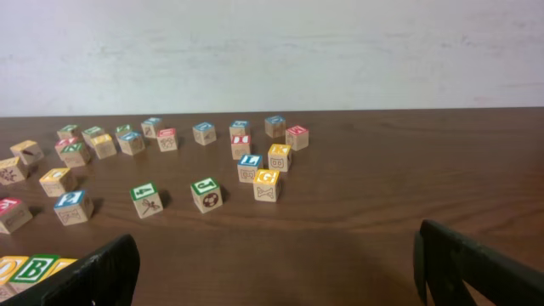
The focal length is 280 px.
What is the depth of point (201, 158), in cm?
46.6
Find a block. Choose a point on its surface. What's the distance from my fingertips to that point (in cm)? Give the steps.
Where the fingertips would meet: pixel (268, 253), depth ≈ 9.5 cm
Block: pixel (205, 188), depth ≈ 34.9 cm
Forward = object depth − fingertip depth = 34.9 − 9.5 = 25.4 cm
Right of the fingertips ≈ -8.1 cm
Down from the fingertips ≈ 1.1 cm
Distance = √(forward² + right² + down²) = √(25.4² + (-8.1)² + 1.1²) = 26.7 cm
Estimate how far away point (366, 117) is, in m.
0.57
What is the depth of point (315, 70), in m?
0.56
